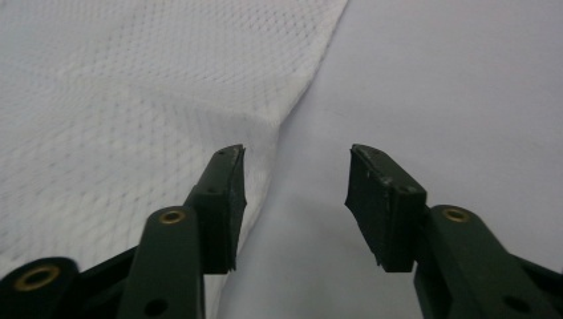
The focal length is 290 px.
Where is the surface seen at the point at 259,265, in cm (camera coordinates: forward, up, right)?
(12.0, -4.4, -0.9)

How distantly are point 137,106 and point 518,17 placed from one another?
238 millimetres

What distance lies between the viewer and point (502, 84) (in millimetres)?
154

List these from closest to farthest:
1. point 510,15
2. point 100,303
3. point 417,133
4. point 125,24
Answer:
1. point 100,303
2. point 417,133
3. point 510,15
4. point 125,24

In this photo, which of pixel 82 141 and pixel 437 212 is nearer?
pixel 437 212

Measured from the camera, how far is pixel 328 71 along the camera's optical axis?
0.565ft

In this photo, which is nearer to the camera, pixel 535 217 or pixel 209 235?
pixel 209 235

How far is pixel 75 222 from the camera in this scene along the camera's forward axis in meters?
0.122

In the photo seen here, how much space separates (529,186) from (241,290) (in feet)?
0.431

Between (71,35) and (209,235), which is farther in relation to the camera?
(71,35)

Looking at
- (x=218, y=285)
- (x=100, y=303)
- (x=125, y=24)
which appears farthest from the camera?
(x=125, y=24)

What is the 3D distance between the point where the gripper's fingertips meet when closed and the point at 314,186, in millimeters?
25

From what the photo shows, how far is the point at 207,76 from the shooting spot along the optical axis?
0.582 feet

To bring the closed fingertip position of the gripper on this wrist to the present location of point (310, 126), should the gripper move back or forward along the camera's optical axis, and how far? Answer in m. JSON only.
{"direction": "forward", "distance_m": 0.040}

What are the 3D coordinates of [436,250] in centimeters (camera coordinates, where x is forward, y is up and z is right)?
(6.2, -2.0, 3.4)

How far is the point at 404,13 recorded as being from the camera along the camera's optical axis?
0.192 metres

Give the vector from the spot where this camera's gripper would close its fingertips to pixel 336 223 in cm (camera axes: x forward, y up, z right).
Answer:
(1.3, -2.2, 1.5)

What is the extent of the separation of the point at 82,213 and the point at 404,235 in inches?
5.08

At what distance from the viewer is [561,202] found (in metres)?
0.121

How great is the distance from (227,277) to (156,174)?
0.189ft

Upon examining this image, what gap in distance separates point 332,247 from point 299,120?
69mm

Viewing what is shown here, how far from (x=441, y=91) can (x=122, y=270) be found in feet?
0.542

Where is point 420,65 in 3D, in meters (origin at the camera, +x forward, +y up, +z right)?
(0.167, 0.054, 0.081)

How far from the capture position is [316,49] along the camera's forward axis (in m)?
0.181

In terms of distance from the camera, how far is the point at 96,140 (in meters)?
0.157

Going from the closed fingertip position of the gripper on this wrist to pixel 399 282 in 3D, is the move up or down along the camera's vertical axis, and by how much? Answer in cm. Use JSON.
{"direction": "down", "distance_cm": 4.1}

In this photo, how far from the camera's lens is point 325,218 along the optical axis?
0.127 meters
